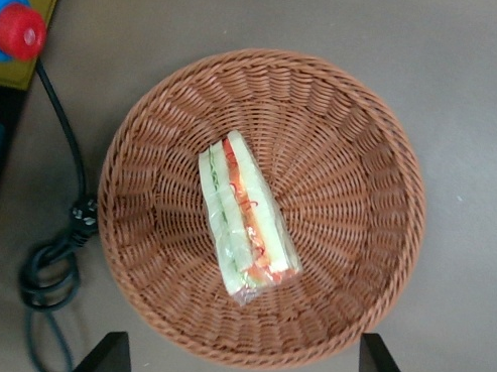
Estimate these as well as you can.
Between the basket at (376, 166) and the sandwich at (244, 218), which is further from where the shot was taken? Answer in JSON.
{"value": "basket"}
Judging by the image, how wide do you think the basket at (376, 166) is in millimetres? Roughly is fine. Answer in JSON.
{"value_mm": 290}
